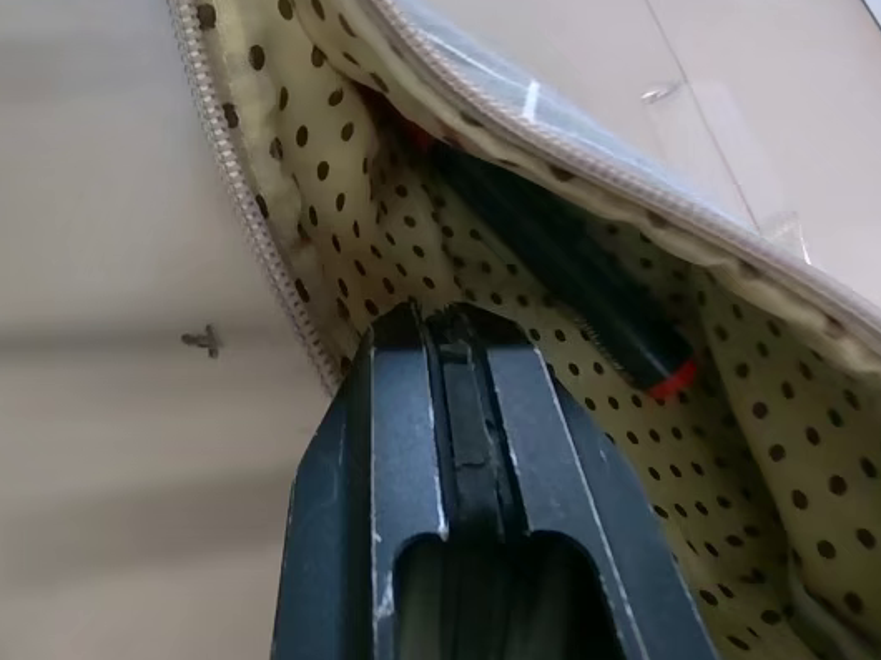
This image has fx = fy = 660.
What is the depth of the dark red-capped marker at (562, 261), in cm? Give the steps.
Actual size ≈ 1.3 cm
Opposite edges: (541, 281), (589, 236)
Size in pixels = √((589 - 541)² + (281 - 236)²) = 66 px
Depth = focal length × actual size / size in pixels = 660 × 1.3 / 66 = 13.0 cm
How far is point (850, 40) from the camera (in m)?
0.354
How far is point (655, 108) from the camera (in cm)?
25.9
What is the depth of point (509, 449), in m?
0.064
